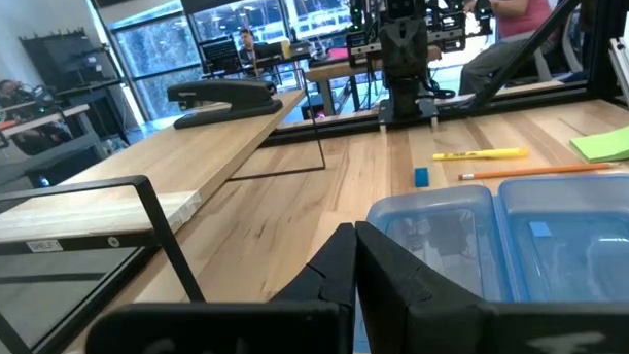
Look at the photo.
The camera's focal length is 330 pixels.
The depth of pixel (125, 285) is 424 millimeters.
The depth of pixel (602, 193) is 339 millimeters.
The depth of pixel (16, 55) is 3222 millimeters.
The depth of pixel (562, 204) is 352 millimeters.
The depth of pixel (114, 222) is 214 millimeters.
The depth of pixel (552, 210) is 356 millimeters.
